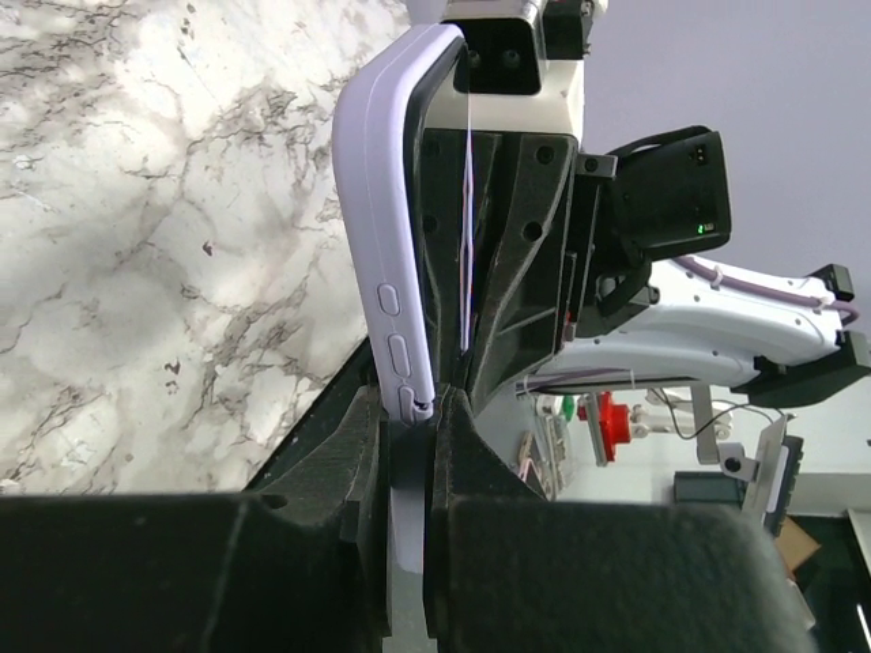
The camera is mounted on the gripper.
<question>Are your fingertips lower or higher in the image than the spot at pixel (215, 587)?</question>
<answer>higher</answer>
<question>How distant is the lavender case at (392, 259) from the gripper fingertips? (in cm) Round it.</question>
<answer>about 6 centimeters</answer>
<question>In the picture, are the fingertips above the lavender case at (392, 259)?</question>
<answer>no</answer>
